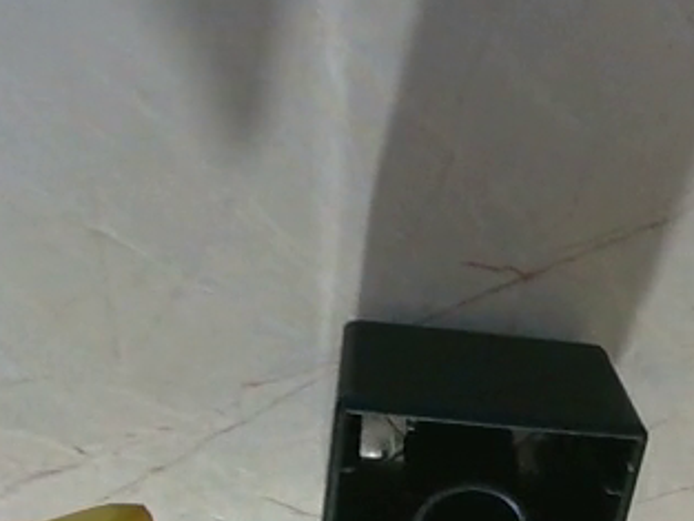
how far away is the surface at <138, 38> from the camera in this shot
9.7 cm
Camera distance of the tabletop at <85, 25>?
9.7 cm
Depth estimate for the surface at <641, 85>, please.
9.6 cm
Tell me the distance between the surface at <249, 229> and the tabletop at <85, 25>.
2.9 cm
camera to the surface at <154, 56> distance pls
9.8 cm
